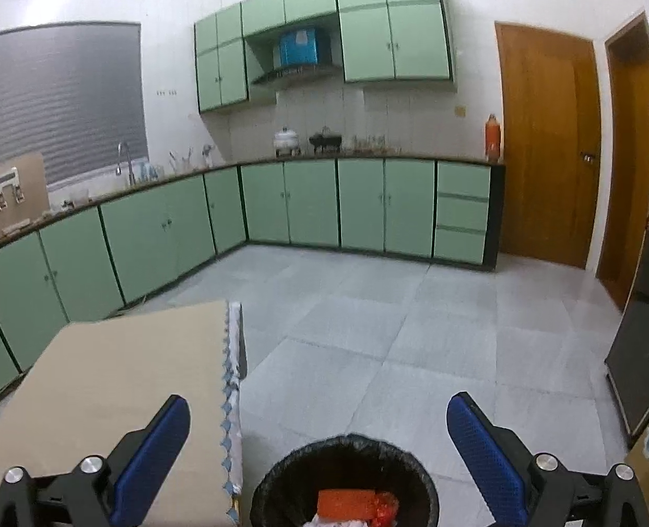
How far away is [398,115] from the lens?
8.156 feet

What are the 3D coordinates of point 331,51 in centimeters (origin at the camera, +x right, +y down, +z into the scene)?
(7.1, -196.4, 249.4)

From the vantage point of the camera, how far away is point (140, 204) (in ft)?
6.171

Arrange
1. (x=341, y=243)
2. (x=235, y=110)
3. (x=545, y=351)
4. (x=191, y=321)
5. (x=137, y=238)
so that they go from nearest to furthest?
(x=191, y=321), (x=545, y=351), (x=137, y=238), (x=341, y=243), (x=235, y=110)

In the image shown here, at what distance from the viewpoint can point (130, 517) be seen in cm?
5.7

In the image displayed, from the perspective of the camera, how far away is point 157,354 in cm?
58.5

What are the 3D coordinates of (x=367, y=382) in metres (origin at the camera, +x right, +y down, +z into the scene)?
(0.173, 0.464, 1.192)

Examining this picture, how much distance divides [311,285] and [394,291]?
528 mm

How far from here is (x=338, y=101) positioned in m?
2.658

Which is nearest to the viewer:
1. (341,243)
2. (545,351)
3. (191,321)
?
(191,321)

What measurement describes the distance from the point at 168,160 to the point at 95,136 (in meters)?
0.785

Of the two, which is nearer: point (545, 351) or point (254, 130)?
point (545, 351)

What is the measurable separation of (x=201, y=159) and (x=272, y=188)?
942 mm

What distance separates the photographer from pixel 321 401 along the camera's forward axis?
3.648 ft

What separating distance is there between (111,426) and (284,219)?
2.409 metres

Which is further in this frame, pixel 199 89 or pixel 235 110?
pixel 235 110

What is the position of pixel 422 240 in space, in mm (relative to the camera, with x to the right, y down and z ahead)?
(705, -179, 2257)

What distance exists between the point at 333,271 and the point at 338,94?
1647 mm

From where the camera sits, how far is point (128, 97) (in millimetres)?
2091

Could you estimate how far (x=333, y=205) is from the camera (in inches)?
97.43

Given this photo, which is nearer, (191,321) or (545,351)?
(191,321)

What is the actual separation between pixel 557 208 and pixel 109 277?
3.380 m

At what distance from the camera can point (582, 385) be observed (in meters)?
0.988
